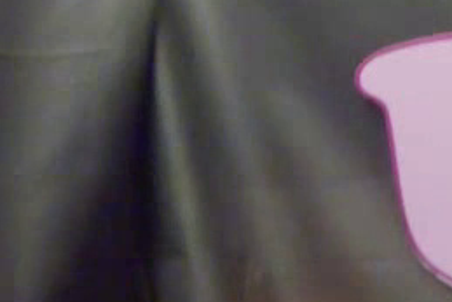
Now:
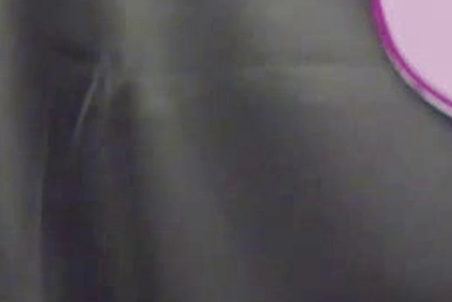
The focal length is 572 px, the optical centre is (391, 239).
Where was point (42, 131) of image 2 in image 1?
[219, 301]
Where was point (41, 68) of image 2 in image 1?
[215, 265]
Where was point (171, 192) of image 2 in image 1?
out of view
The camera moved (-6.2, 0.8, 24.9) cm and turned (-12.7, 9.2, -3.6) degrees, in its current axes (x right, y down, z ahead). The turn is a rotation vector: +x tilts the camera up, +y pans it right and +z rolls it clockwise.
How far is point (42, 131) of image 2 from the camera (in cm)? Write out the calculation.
In image 1: (219, 301)
Lens distortion: too large to triangulate
Estimated depth ~ 28.5 cm
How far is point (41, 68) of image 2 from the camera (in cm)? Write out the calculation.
In image 1: (215, 265)
Lens distortion: too large to triangulate
Estimated depth ~ 27.4 cm
